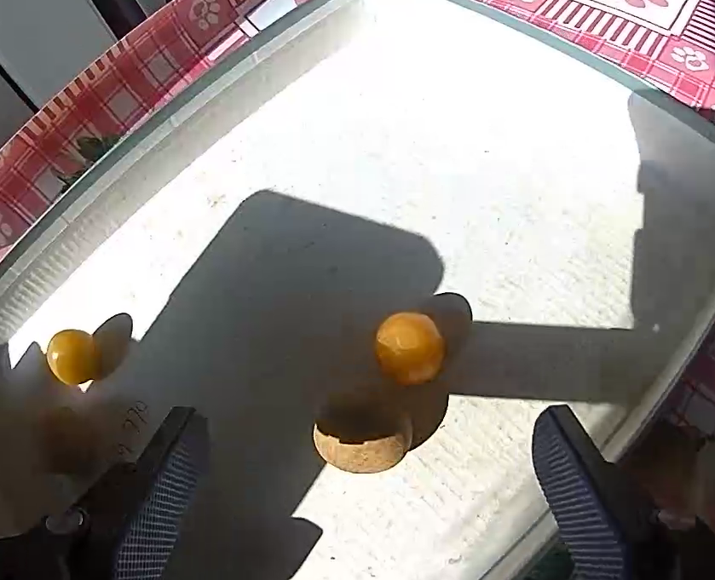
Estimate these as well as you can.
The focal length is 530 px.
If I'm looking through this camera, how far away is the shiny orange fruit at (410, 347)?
Roughly 148 mm.
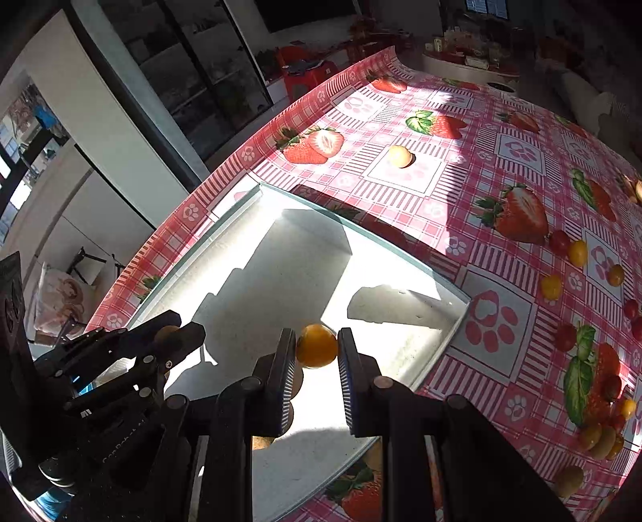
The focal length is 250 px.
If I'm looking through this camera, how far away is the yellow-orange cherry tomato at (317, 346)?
Roughly 113 mm.
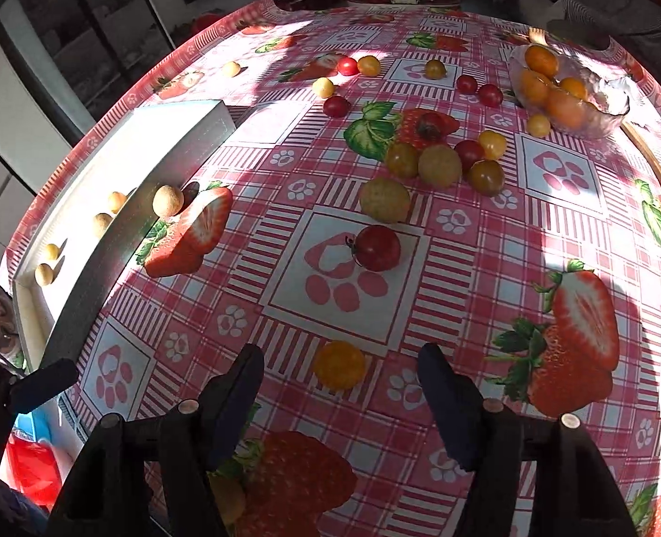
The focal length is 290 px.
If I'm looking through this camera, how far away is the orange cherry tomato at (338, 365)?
Roughly 113 mm.
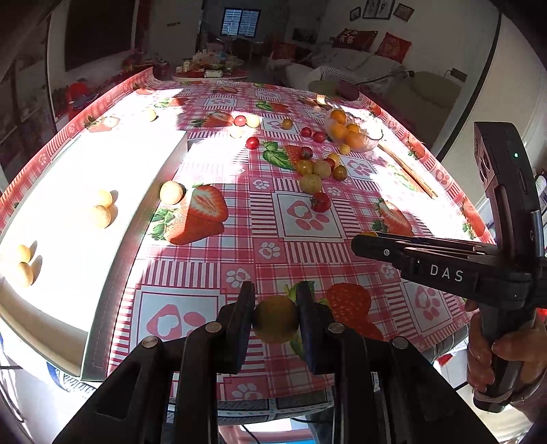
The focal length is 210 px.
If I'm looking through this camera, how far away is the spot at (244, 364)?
Roughly 125 mm.
